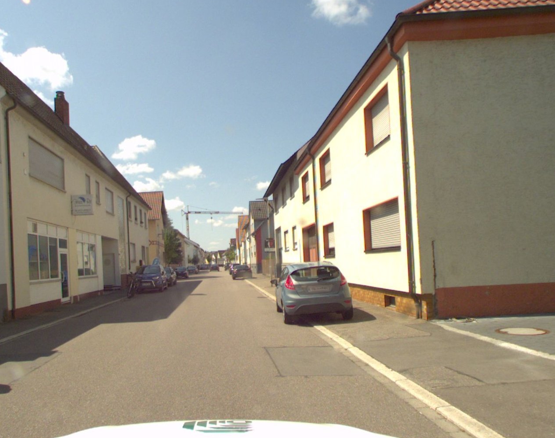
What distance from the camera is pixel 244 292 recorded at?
21.8m

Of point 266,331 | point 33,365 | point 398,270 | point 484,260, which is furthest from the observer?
point 398,270

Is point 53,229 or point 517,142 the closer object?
point 517,142

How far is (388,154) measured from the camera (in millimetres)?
11381

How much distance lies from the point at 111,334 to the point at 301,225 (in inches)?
621

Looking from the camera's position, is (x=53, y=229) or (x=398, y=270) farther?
(x=53, y=229)

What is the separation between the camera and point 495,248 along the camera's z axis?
1004cm

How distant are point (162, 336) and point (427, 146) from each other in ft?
23.1

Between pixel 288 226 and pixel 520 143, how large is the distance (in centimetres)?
1923

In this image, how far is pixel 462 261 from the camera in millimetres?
9915

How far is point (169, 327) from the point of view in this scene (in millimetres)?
9657

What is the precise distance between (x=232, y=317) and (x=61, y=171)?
1097cm

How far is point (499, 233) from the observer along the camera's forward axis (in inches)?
397

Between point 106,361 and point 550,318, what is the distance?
28.0ft

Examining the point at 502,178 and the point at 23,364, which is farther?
the point at 502,178

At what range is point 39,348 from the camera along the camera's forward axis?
7620mm

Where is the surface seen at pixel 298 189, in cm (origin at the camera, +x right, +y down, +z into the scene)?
(95, -157, 2452)

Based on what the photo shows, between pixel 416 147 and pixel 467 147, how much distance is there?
3.48ft

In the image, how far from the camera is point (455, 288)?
984cm

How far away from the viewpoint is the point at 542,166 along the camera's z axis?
33.9ft

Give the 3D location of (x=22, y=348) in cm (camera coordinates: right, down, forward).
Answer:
(-510, 253, 761)

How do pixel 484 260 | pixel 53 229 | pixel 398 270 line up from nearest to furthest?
1. pixel 484 260
2. pixel 398 270
3. pixel 53 229

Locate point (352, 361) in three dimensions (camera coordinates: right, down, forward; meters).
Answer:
(1.10, 2.16, 6.56)
